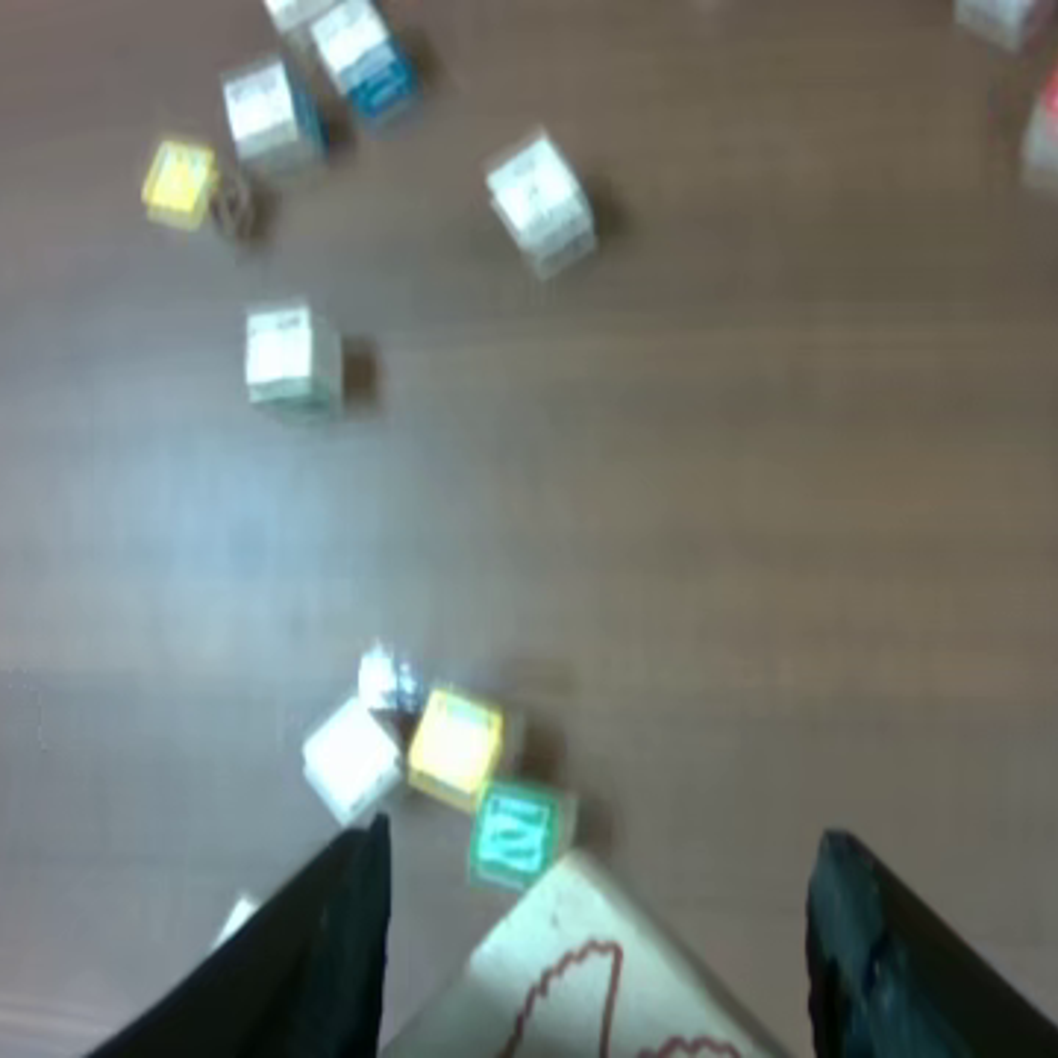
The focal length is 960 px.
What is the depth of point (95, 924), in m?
0.39
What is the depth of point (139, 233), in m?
0.46
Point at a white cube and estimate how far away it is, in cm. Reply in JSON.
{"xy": [542, 204], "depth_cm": 37.7}
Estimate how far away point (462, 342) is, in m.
0.41
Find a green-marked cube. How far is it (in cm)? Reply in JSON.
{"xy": [524, 821], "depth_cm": 33.2}
